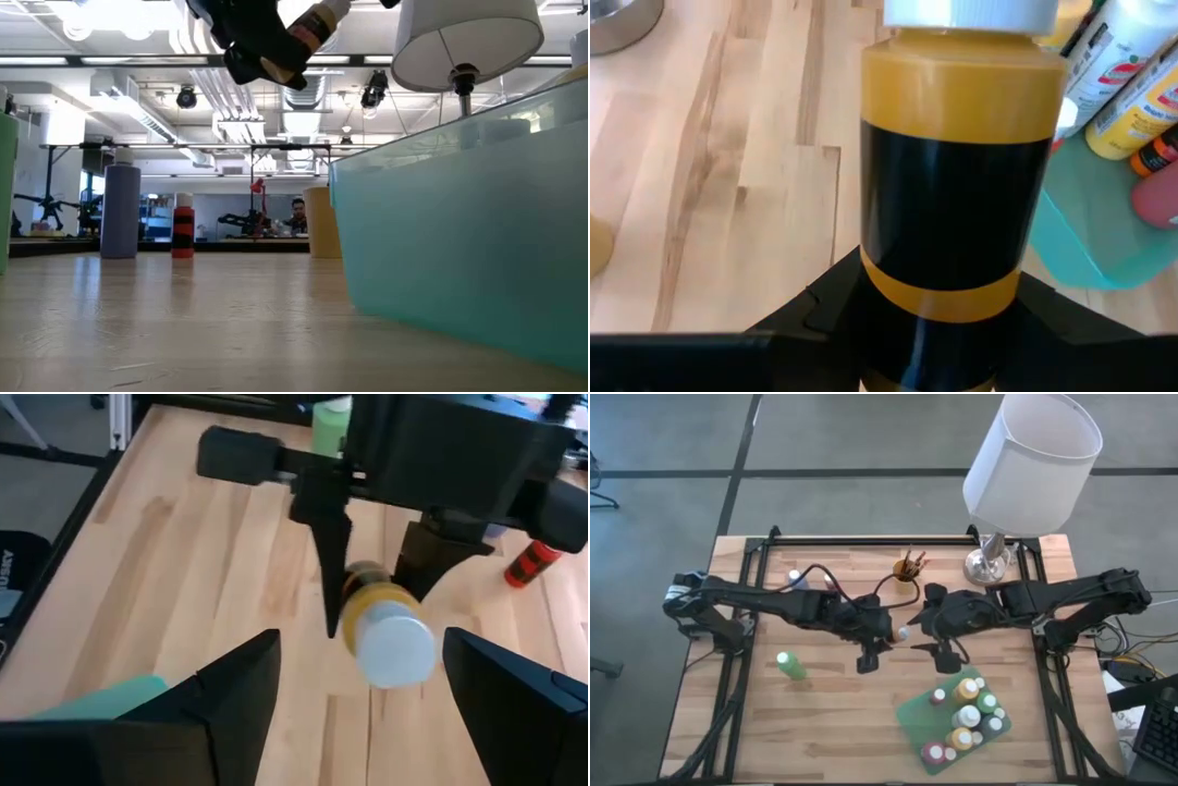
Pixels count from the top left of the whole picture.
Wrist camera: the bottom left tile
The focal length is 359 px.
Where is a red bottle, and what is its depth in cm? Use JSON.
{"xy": [532, 564], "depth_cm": 41.8}
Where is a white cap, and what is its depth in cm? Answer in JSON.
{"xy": [393, 648], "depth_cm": 11.7}
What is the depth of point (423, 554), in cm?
18.1
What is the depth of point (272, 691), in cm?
9.7
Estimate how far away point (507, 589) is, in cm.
45.6
